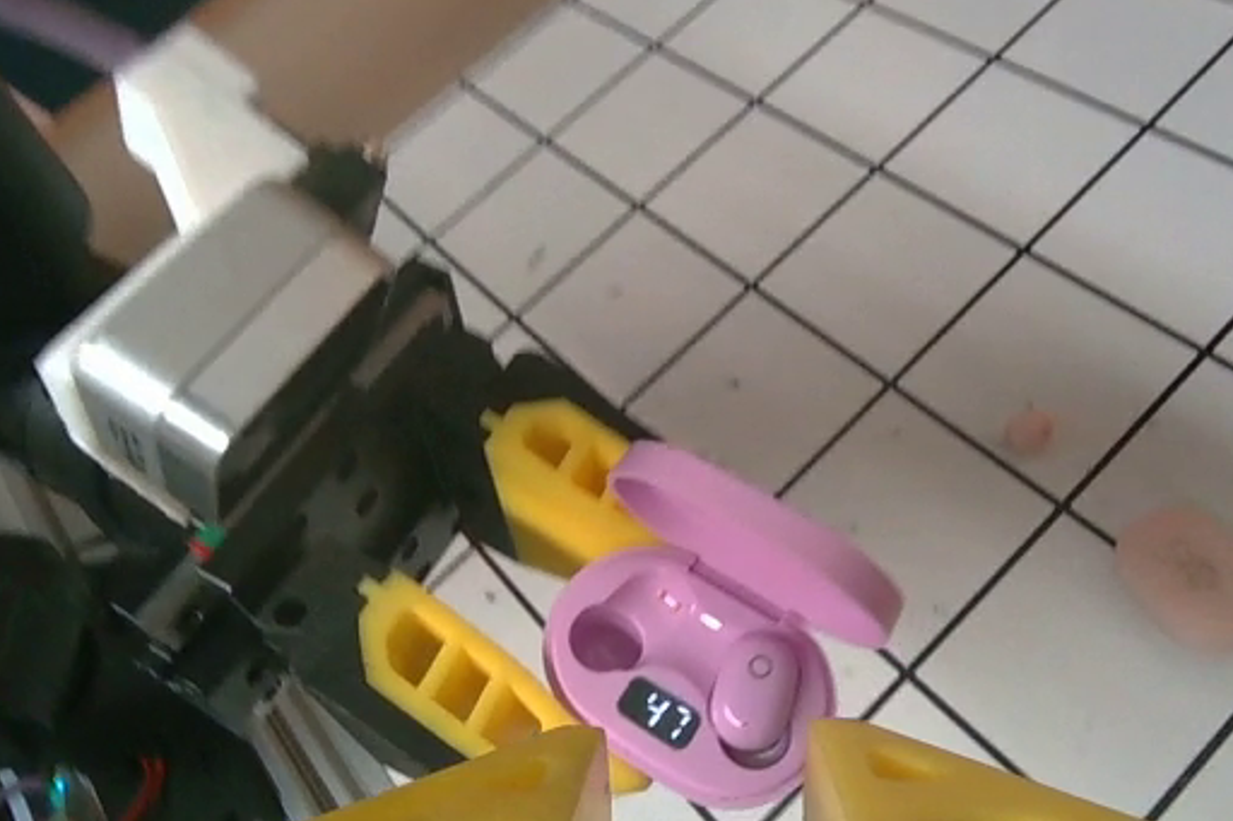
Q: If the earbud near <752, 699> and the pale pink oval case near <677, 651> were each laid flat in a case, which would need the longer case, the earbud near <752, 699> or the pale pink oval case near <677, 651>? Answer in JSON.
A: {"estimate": "the pale pink oval case"}
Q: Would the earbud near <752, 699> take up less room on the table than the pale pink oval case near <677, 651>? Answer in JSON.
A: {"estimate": "yes"}
